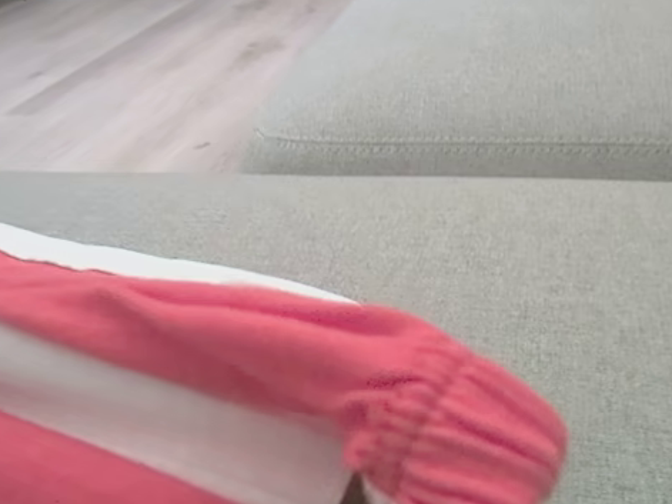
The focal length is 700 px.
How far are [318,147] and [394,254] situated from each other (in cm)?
27.2

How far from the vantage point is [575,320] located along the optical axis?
0.239 m

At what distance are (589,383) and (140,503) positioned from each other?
0.147m

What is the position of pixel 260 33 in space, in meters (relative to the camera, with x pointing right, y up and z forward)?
(-0.205, 0.603, 2.174)

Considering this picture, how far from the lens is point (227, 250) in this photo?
0.310m

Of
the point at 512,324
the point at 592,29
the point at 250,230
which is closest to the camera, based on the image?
the point at 512,324

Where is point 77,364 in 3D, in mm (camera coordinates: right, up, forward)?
(-43, -19, 121)

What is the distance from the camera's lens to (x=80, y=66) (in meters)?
2.076

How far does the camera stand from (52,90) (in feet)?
6.289

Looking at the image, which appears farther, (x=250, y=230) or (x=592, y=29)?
(x=592, y=29)

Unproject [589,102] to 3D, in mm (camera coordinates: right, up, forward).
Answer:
(182, 107, 515)

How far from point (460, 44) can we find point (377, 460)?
574mm

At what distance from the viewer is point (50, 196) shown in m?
0.406

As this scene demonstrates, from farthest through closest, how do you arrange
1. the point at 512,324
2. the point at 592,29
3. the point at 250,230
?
the point at 592,29
the point at 250,230
the point at 512,324

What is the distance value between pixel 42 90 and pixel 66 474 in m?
1.973

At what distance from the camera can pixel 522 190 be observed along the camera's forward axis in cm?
35.5

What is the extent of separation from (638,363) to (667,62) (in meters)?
0.402

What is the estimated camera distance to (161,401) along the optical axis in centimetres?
11.7

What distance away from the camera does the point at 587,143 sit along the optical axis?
0.497 metres

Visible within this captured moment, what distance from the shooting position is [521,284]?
26.3 cm

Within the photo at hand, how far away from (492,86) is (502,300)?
1.088 ft
